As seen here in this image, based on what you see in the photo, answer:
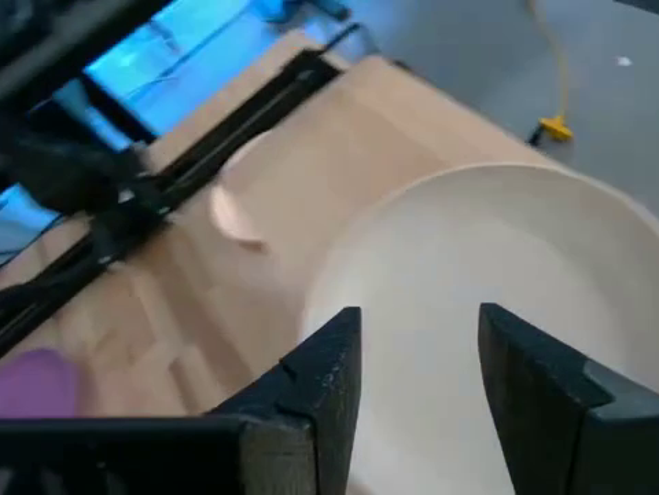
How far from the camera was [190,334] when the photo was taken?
566 mm

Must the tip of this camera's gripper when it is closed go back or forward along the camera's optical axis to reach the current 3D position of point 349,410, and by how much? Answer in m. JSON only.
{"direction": "back", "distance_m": 0.021}

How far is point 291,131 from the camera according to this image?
1.426 feet

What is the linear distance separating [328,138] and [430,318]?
21.4 cm

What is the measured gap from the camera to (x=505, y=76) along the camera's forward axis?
1668mm

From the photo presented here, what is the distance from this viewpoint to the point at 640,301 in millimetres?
208

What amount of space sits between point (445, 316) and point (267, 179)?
0.748 ft

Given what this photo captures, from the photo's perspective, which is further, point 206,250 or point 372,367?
point 206,250

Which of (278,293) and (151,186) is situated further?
(151,186)

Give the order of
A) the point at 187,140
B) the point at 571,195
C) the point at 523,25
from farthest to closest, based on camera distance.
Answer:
the point at 523,25
the point at 187,140
the point at 571,195

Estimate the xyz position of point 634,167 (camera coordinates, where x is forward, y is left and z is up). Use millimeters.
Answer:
(1271, -941, 248)

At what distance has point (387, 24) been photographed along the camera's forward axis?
215.5 cm

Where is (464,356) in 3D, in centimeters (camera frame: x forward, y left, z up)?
(24.0, -7.5, -6.1)

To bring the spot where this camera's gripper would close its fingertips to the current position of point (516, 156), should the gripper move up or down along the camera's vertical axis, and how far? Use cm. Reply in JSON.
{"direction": "up", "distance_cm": 8.6}

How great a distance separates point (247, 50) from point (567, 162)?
1957 mm

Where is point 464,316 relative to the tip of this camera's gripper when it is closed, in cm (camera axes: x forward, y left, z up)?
(14.4, -5.6, -2.2)

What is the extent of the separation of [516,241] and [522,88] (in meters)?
1.59

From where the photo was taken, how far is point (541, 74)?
1596 millimetres

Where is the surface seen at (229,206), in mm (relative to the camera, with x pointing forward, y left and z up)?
(636, 136, 56)

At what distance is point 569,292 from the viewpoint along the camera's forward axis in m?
0.23

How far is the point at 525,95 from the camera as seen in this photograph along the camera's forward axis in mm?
1584

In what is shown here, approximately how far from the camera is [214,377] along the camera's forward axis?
520 mm

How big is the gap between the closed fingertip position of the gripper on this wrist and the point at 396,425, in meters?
0.14

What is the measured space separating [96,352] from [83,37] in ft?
1.84

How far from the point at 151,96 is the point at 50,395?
8.319 ft

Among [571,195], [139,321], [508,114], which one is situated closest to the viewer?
[571,195]

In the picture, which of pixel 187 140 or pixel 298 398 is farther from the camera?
pixel 187 140
